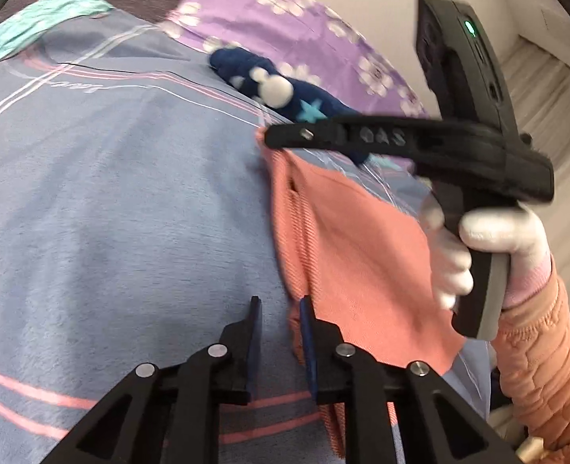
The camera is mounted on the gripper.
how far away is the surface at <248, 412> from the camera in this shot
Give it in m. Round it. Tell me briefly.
Depth: 0.08 metres.
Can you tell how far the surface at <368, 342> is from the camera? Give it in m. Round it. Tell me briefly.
It's roughly 0.14 metres from the lens.
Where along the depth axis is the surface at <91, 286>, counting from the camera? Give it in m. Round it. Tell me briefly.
Maybe 0.08 metres.
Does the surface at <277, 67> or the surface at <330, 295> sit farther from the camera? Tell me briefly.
The surface at <277, 67> sits farther back.
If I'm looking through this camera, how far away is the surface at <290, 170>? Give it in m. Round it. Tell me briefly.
0.19 metres from the camera.
